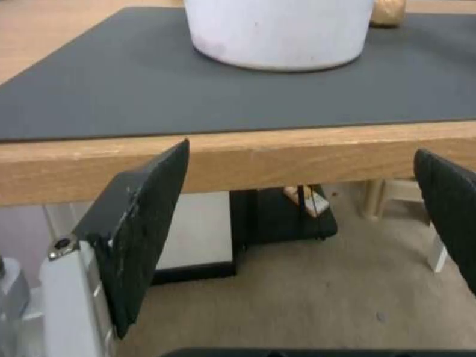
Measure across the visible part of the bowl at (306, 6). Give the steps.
True size ≈ 18.6 cm
Endpoints: (185, 6), (372, 6)
Size in the image = 372 - 185 = 187 px
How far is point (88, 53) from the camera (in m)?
0.30
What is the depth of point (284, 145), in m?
0.19
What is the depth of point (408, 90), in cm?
27.4
